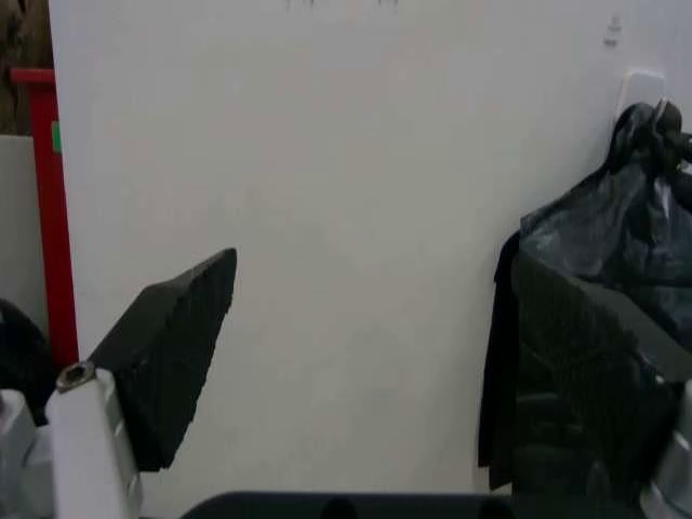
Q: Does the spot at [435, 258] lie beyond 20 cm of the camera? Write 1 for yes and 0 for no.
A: 1
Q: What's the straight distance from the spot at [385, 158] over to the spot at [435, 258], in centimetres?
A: 13 cm.
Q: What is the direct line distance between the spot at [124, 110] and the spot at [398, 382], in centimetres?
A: 47 cm.
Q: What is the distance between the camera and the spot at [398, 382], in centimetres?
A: 53 cm.
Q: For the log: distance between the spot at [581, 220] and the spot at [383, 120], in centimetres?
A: 27 cm.
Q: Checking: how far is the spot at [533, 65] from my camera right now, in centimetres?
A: 45 cm.
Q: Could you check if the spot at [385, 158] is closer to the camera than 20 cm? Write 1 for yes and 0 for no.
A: 0
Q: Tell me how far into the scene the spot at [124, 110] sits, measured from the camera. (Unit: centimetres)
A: 46 cm.
